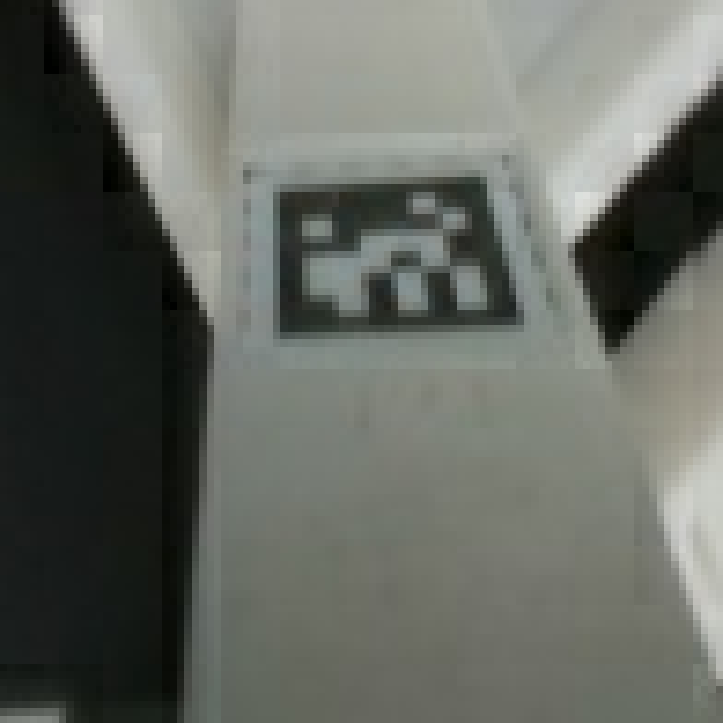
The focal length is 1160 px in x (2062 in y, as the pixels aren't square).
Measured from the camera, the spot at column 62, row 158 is 0.187 meters away.
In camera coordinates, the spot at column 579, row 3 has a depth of 0.184 meters.
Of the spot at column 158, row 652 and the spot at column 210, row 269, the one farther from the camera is the spot at column 158, row 652.
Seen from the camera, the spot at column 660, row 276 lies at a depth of 0.198 meters.
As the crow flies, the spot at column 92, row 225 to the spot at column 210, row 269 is 0.037 meters.
